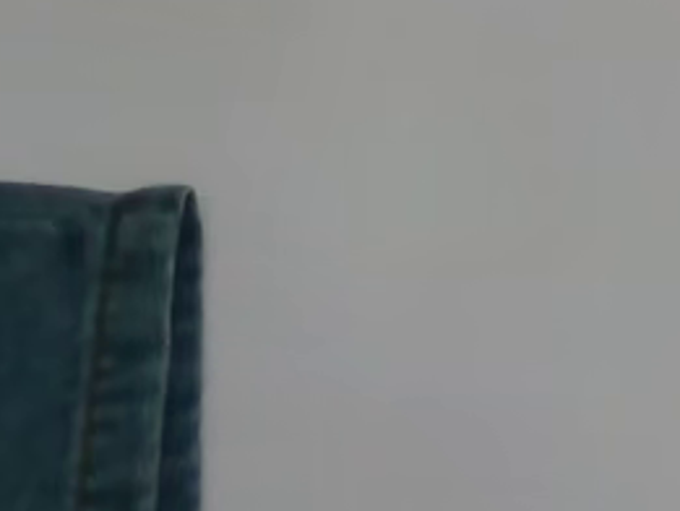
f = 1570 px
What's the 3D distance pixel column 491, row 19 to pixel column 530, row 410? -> 119 millimeters
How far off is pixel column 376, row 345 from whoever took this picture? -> 357 millimeters
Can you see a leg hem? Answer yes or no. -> yes
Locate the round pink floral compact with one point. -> not found
